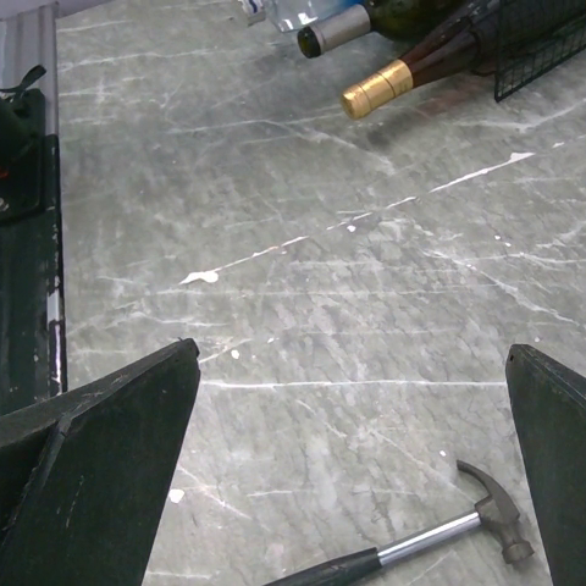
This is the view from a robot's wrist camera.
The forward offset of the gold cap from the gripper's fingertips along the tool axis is 14 in.
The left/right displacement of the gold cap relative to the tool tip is 1 in to the right.
